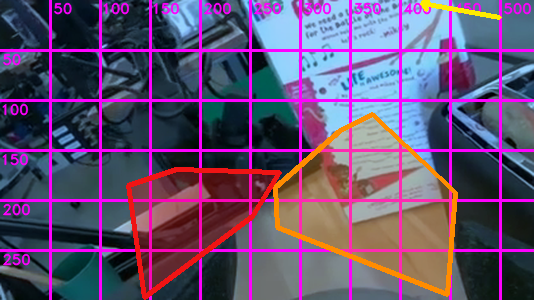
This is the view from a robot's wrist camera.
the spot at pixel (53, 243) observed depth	71.3 cm
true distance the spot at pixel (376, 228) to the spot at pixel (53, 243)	53.8 cm
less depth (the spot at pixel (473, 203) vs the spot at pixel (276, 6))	the spot at pixel (473, 203)
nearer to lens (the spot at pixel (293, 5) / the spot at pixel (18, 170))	the spot at pixel (293, 5)
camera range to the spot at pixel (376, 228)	52.6 cm
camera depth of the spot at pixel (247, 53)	200.8 cm
